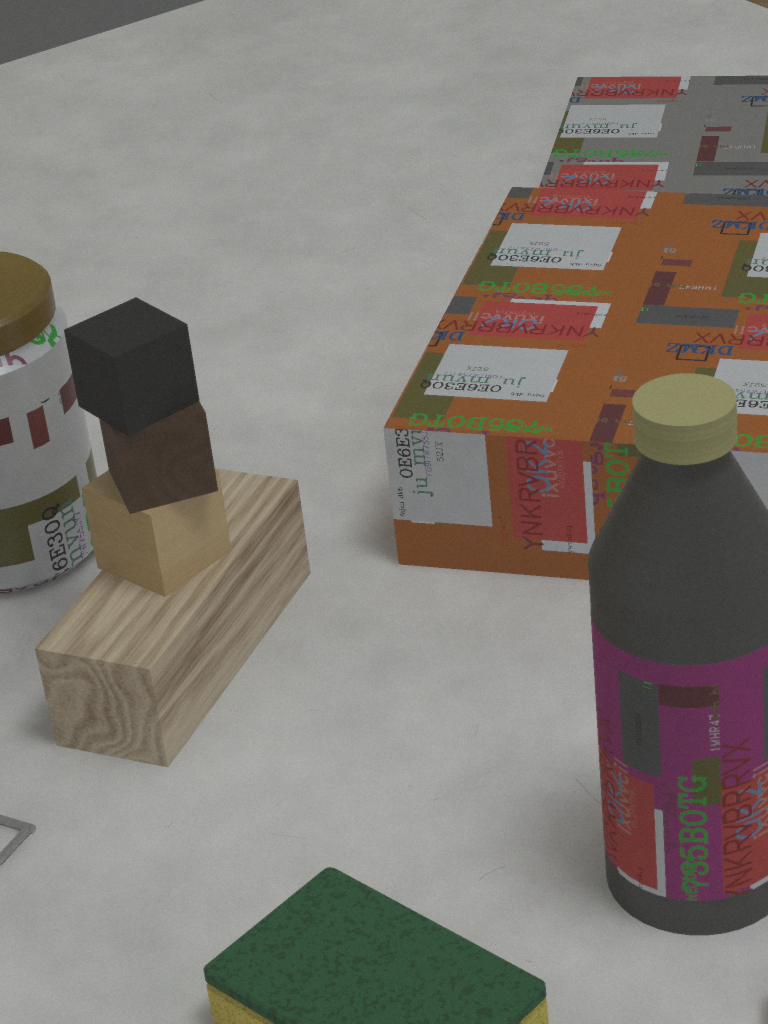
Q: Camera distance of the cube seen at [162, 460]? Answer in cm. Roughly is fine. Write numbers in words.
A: Eighty-three centimetres
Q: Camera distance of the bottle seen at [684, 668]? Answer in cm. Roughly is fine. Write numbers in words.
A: Sixty-nine centimetres
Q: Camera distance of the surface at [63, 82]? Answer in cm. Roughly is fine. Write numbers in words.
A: One hundred forty-one centimetres
